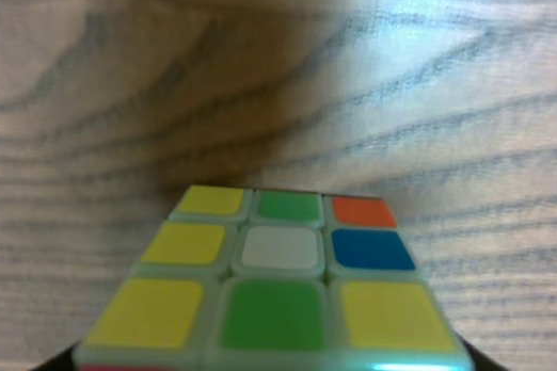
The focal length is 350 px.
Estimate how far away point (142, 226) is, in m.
0.10
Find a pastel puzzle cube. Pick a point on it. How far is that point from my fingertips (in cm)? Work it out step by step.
Where the fingertips would meet: pixel (275, 302), depth ≈ 9.5 cm
Pastel puzzle cube: pixel (395, 335), depth ≈ 5.9 cm
Forward = object depth - fingertip depth = 5.9 - 9.5 = -3.6 cm
Right of the fingertips ≈ 2.1 cm
Down from the fingertips ≈ -0.7 cm
Straight-line distance = √(forward² + right² + down²) = √((-3.6)² + 2.1² + (-0.7)²) = 4.2 cm
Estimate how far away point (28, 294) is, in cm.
11.8
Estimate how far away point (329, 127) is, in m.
0.09
